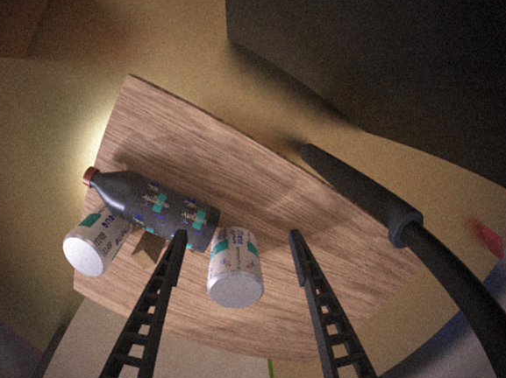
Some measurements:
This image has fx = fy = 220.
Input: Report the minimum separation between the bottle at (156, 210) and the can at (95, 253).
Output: 1 centimeter.
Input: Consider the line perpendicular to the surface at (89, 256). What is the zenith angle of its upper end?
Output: 0°.
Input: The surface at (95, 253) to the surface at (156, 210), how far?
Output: 10 centimeters.
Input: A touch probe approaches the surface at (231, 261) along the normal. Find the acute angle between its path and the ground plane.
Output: 0°.
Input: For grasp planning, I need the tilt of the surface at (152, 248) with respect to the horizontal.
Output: 90°.
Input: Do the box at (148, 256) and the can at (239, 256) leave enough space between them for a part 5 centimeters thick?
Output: Yes.
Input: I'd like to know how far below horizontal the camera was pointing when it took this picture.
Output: 67°.
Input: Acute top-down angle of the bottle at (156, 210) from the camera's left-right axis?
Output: 28°.
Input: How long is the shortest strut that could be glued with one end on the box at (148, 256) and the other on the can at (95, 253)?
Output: 3 centimeters.
